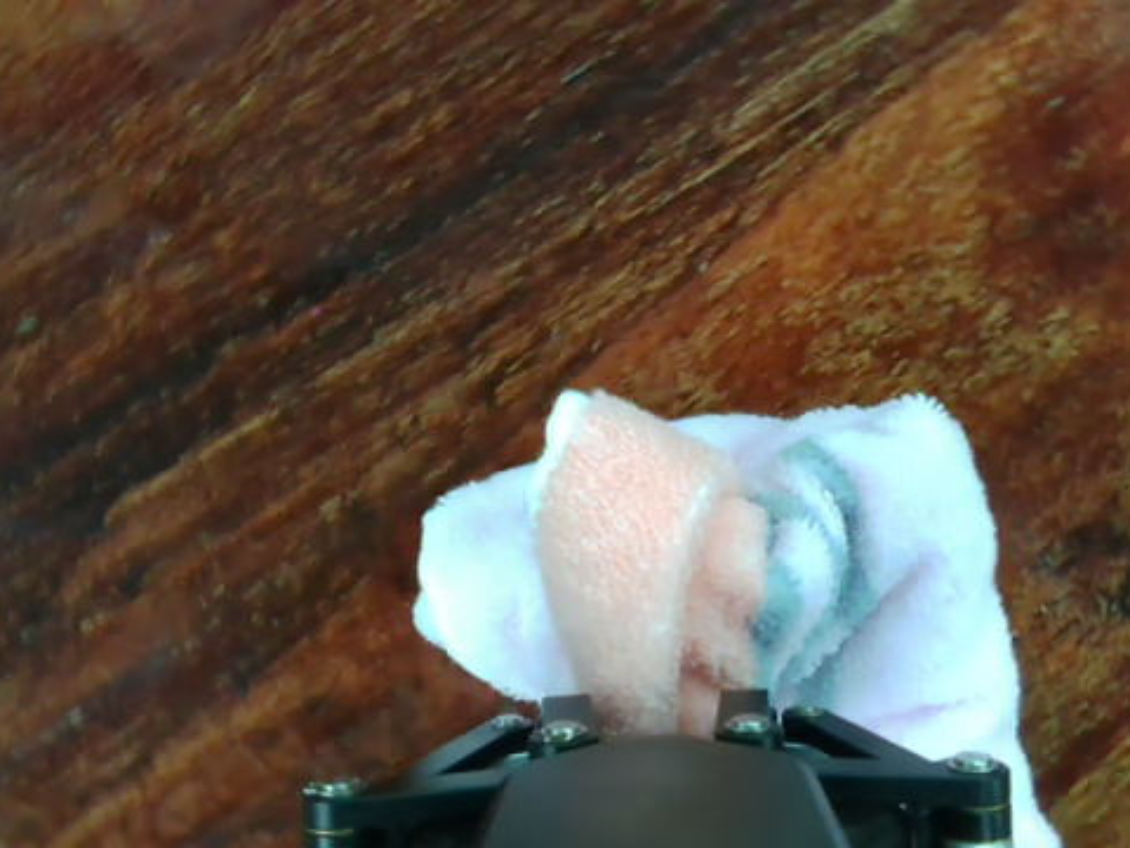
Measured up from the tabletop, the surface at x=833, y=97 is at 0.000 m.
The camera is 0.293 m above the tabletop.
